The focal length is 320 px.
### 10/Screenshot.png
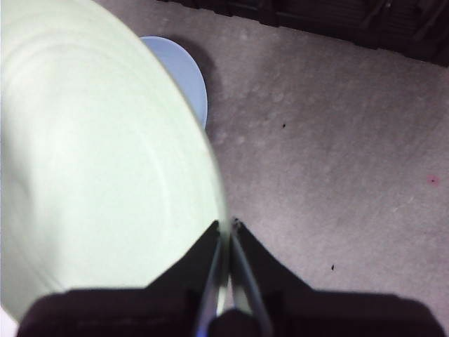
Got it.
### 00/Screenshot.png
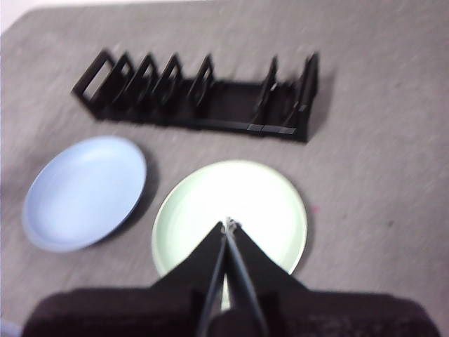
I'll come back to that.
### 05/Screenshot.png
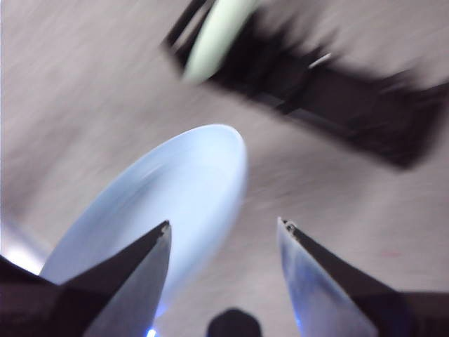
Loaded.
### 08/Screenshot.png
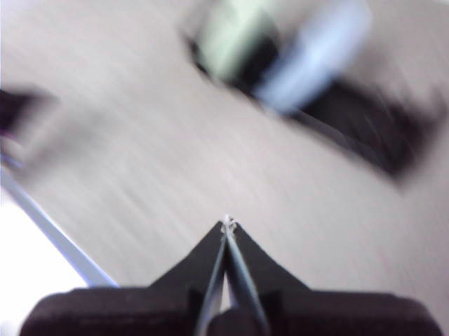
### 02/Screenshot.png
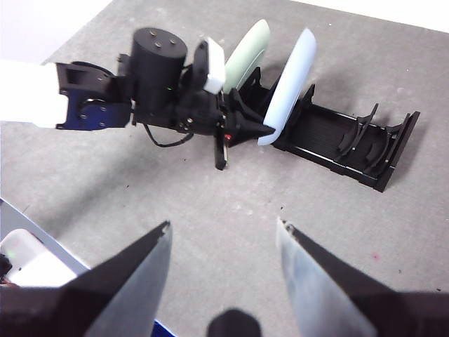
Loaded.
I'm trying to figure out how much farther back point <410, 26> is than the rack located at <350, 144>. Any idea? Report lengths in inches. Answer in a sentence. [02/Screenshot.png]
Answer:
The difference in camera distance, point <410, 26> minus the rack located at <350, 144>, is 5.7 inches.
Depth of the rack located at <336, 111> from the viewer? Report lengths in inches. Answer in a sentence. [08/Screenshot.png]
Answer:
The rack located at <336, 111> is at a depth of 20.7 inches.
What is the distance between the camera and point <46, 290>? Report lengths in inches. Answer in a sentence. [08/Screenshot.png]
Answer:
The estimated depth of point <46, 290> from the camera is 17.8 inches.
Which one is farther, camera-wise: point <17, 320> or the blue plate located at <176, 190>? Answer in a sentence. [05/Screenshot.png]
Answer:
Comparing point <17, 320> with the blue plate located at <176, 190>, the object at greater depth is the blue plate located at <176, 190>.
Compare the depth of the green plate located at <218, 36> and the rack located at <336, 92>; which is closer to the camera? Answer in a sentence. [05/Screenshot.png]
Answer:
Measured from the camera, the closer of the green plate located at <218, 36> and the rack located at <336, 92> is the green plate.
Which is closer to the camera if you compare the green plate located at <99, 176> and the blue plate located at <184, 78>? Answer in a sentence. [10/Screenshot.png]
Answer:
Between the green plate located at <99, 176> and the blue plate located at <184, 78>, the one that comes first in depth is the green plate.
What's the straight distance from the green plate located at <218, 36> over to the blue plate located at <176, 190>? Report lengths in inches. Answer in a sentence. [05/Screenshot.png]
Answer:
Measured in 3D, the distance from the green plate located at <218, 36> to the blue plate located at <176, 190> is 7.5 inches.
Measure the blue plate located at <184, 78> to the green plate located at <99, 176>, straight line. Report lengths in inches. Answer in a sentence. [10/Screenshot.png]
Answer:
distance from the blue plate located at <184, 78> to the green plate located at <99, 176> is roughly 10.8 inches
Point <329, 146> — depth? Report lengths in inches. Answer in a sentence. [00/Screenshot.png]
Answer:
Seen from the camera, point <329, 146> lies at a depth of 18.6 inches.
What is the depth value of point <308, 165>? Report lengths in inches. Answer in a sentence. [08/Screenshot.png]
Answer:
The camera is separated from point <308, 165> by 19.6 inches.
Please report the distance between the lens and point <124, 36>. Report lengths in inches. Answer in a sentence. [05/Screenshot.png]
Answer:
The distance between the lens and point <124, 36> is 23.9 inches.
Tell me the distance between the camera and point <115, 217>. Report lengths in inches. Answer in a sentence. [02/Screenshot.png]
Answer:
The photo places point <115, 217> at a depth of 23.1 inches.
